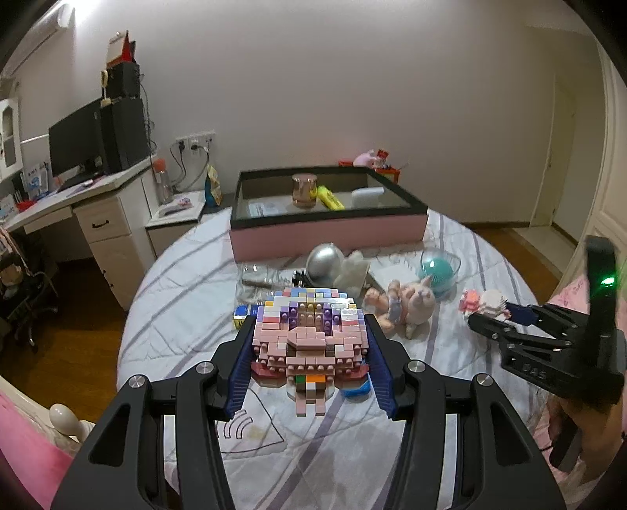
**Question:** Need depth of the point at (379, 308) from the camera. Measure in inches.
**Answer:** 8.0 in

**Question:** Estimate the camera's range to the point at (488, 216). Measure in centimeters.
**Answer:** 188.0 cm

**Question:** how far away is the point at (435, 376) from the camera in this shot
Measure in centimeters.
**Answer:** 6.5 cm

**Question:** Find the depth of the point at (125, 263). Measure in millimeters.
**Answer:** 911 mm

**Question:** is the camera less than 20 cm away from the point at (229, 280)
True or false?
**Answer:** false

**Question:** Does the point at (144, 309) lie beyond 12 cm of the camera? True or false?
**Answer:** true

